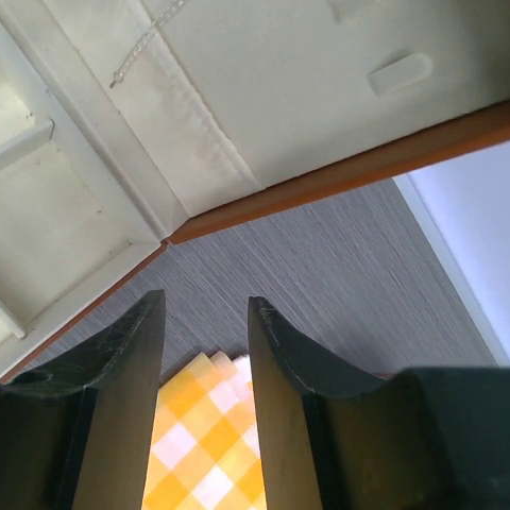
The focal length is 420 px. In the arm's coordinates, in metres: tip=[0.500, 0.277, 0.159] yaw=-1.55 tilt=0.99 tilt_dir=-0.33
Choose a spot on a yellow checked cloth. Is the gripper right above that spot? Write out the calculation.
Yellow checked cloth: at (204, 457)
Going straight down, the gripper lands at: (110, 287)
Offset right in the picture: about 0.068 m
Offset up in the picture: about -0.122 m
Picture right, in the arm's axes = (cos(yaw), sin(yaw)) = (cos(-1.55), sin(-1.55)) = (0.021, -1.000)
Picture up, in the arm's axes = (-sin(yaw), cos(yaw)) = (1.000, 0.021)
Move = offset right * picture right + offset up * picture up = 0.068 * (0.021, -1.000) + (-0.122) * (1.000, 0.021) = (-0.121, -0.071) m
Target = tip + move = (0.500, 0.277) + (-0.121, -0.071) = (0.379, 0.206) m
Length of the move = sqrt((-0.121)^2 + (-0.071)^2) = 0.140 m
Lined up (within 0.02 m)? 0.140 >= 0.02, so no
